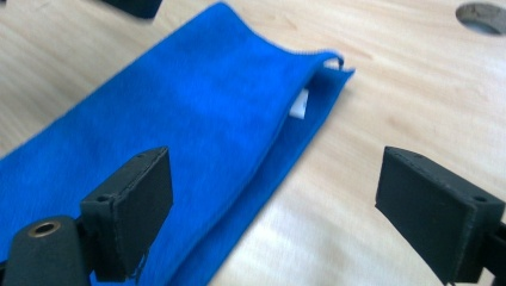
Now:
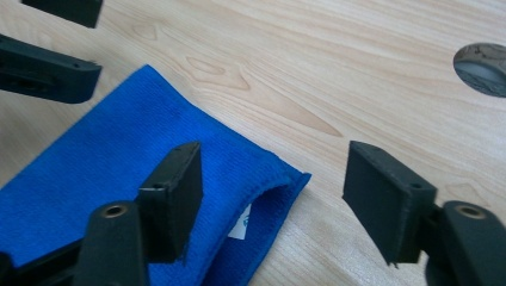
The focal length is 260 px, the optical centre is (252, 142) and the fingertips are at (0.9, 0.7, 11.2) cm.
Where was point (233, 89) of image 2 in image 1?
[283, 30]
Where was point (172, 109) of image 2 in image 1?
[239, 34]
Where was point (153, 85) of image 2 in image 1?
[223, 16]
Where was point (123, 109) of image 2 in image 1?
[195, 36]
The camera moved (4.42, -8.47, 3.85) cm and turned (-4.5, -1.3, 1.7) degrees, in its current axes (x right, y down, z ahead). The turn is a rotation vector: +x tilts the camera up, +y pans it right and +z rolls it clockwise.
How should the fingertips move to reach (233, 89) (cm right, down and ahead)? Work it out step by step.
Match in image 1: (283, 30)
Lens distortion: small
With the camera's turn undone = (283, 30) rotated by (4.5, 1.3, -1.7) degrees = (287, 4)
Disparity in y = 4 - 89 = -85 px
Pixels from centre = 4 - 142 = -138 px
Depth = (focal length * move down - pixels from centre * move ahead) / disparity = (260 * (-8.47) - (-138) * 3.85) / (-85) = (-2202.2 - (-531.3)) / (-85) = -1670.9 / (-85) = 19.7 cm
Right of the camera = (x - centre x) * depth / focal length = (233 - 252) * 19.7 / 260 = -1.4 cm
Down from the camera = (y - centre y) * depth / focal length = (89 - 142) * 19.7 / 260 = -4.0 cm
Offset = (right, down, depth) - fingertips = (-1.4, -4.0, 19.7) - (0.9, 0.7, 11.2) = (-2.3, -4.7, 8.5) cm
Would the fingertips close on that exact spot? no
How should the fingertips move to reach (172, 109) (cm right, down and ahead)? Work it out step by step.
Match in image 1: (239, 34)
Lens distortion: small
With the camera's turn undone = (239, 34) rotated by (4.5, 1.3, -1.7) degrees = (241, 10)
Disparity in y = 10 - 109 = -99 px
Pixels from centre = 10 - 142 = -132 px
Depth = (focal length * move down - pixels from centre * move ahead) / disparity = (260 * (-8.47) - (-132) * 3.85) / (-99) = (-2202.2 - (-508.2)) / (-99) = -1694 / (-99) = 17.1 cm
Right of the camera = (x - centre x) * depth / focal length = (172 - 252) * 17.1 / 260 = -5.3 cm
Down from the camera = (y - centre y) * depth / focal length = (109 - 142) * 17.1 / 260 = -2.2 cm
Offset = (right, down, depth) - fingertips = (-5.3, -2.2, 17.1) - (0.9, 0.7, 11.2) = (-6.2, -2.9, 5.9) cm
Would the fingertips close on that exact spot? no
